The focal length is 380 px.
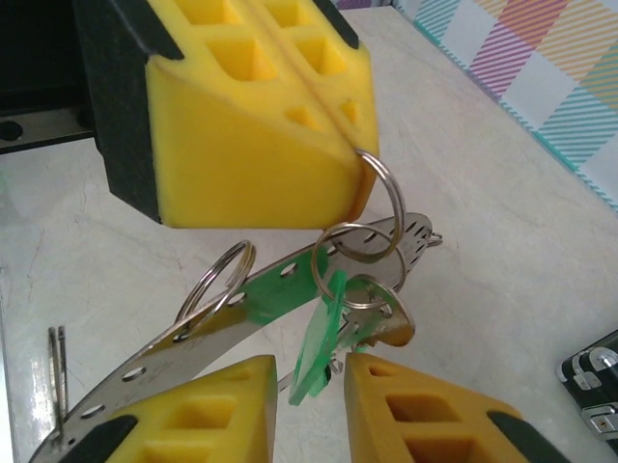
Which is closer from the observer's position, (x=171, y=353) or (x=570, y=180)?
(x=171, y=353)

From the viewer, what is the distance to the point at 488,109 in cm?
61.0

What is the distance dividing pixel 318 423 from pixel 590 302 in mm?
342

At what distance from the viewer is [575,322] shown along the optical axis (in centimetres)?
40.8

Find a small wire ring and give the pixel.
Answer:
(384, 198)

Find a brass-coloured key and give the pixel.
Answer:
(391, 325)

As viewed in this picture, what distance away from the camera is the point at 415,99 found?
23.32 inches

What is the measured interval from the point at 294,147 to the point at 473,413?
53mm

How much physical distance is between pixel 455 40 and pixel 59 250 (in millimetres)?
723

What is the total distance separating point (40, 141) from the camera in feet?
0.355

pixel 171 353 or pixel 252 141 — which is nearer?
pixel 252 141

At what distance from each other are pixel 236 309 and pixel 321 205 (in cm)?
3.9

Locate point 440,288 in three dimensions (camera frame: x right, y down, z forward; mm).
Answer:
(146, 60, 406)

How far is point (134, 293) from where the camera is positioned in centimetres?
34.9

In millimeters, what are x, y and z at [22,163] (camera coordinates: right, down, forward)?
(-307, -76, 409)

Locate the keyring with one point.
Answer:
(242, 269)

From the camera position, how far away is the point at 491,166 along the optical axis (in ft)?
1.745

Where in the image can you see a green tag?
(322, 340)

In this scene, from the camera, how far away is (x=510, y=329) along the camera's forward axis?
391 millimetres

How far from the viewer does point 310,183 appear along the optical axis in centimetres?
6.7

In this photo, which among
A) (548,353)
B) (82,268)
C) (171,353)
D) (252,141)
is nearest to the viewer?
(252,141)
